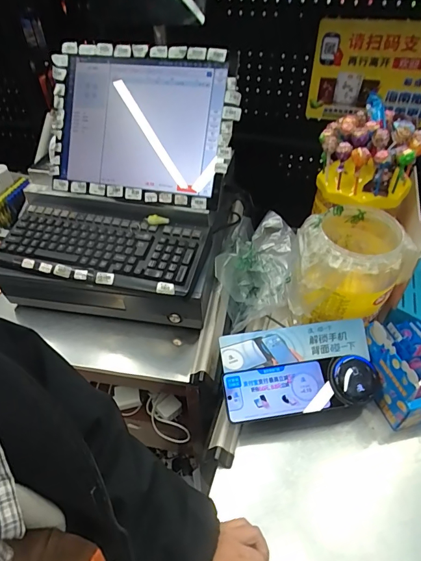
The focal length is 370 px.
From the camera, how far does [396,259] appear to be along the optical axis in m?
0.52

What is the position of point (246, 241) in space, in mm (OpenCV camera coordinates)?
(79, -86, 819)

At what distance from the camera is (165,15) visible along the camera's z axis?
2.049 feet

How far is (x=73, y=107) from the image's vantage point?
2.214ft

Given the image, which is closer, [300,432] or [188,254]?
[300,432]

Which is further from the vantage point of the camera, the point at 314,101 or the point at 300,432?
the point at 314,101

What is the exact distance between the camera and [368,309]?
57.7cm

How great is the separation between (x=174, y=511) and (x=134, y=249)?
16.18 inches

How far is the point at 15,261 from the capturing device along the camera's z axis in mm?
699

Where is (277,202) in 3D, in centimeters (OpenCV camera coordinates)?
(18.6, -21.6, 103.1)

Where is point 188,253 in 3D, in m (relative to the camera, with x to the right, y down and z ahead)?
(-0.040, -0.048, 0.655)

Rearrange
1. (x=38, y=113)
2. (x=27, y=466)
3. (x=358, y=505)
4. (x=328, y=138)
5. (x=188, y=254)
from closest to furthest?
(x=27, y=466)
(x=358, y=505)
(x=328, y=138)
(x=188, y=254)
(x=38, y=113)

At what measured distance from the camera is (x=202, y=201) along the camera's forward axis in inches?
25.80

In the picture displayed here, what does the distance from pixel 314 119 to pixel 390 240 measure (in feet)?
1.33

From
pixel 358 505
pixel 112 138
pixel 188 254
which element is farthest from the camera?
pixel 112 138

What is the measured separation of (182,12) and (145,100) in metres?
0.18

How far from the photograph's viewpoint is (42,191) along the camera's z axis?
772 millimetres

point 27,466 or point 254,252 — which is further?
point 254,252

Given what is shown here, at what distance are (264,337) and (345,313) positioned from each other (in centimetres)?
13.1

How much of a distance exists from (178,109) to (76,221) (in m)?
0.30

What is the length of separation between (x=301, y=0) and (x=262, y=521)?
871 mm

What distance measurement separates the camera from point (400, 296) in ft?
2.04

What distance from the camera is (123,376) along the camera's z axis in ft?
2.16
